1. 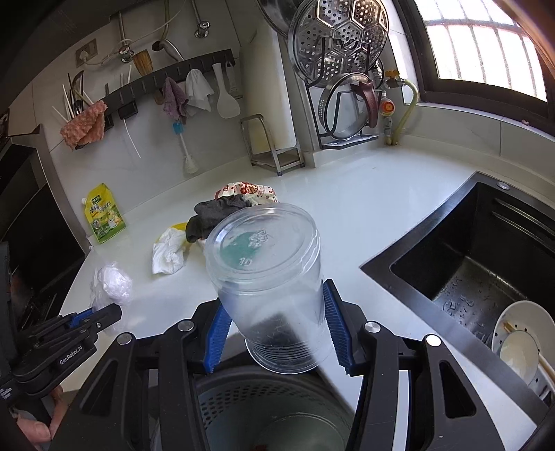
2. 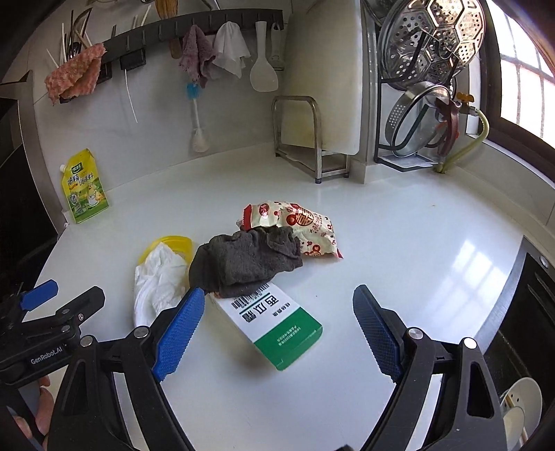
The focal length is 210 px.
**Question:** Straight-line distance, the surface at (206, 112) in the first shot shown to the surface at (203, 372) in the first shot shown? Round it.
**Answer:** I'd say 71 cm.

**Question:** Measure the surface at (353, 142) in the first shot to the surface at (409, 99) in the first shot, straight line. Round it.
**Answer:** Around 28 cm, point to point.

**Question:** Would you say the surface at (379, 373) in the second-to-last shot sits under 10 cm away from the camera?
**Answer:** yes

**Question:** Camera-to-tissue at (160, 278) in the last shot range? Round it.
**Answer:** That's 20 cm.

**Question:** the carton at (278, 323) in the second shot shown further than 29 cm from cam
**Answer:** no

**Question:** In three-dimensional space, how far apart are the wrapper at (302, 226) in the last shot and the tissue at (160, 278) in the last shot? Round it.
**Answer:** 16 cm

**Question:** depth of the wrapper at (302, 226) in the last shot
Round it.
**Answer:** Roughly 22 cm from the viewpoint.

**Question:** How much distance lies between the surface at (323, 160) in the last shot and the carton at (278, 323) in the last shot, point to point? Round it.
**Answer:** About 35 cm apart.

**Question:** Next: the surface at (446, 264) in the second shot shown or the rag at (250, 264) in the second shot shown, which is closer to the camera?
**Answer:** Should be the rag at (250, 264) in the second shot shown.

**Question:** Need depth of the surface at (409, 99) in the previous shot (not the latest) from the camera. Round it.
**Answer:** I'd estimate 46 cm.

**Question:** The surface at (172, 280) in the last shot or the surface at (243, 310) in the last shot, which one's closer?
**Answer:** The surface at (243, 310) in the last shot is the nearer one.

